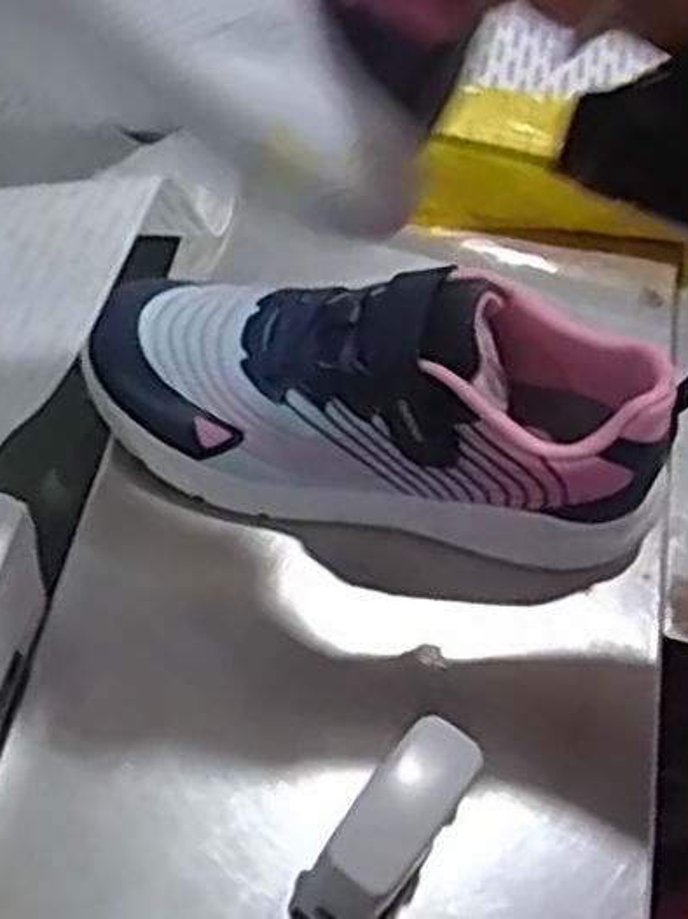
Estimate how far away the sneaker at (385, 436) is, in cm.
52.2
